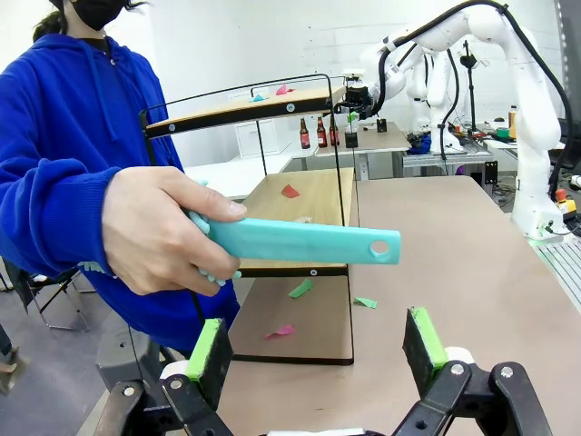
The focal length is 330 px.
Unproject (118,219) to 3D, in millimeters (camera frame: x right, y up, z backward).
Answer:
(-124, 3, -210)

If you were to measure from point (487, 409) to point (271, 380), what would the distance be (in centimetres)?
37.7

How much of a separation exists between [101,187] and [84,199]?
18 millimetres

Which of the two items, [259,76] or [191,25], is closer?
[191,25]

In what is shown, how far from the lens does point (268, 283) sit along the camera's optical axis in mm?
633

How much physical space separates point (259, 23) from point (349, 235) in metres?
3.517

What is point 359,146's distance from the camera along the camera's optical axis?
201.0 centimetres

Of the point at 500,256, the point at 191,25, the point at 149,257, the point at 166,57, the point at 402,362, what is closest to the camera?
the point at 149,257

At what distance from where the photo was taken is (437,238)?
689 mm

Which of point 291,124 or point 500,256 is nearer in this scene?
point 500,256

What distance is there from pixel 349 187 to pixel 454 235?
11.75 inches

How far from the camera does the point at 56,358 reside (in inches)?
59.58

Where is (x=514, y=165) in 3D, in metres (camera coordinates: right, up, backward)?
(2.724, 0.723, -3.415)

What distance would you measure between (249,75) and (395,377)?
3428 millimetres

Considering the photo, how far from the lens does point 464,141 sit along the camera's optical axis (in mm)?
2266

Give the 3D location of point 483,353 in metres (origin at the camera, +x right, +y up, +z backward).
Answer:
(0.263, -0.180, -0.382)

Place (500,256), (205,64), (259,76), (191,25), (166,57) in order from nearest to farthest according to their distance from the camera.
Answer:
(500,256) → (166,57) → (191,25) → (205,64) → (259,76)

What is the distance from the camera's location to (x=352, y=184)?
0.616m

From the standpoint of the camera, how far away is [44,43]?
346mm

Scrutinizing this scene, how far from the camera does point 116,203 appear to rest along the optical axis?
0.211m

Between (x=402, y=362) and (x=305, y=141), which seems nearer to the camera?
(x=402, y=362)

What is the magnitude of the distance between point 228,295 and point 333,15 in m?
3.220

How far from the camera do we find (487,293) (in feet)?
1.610
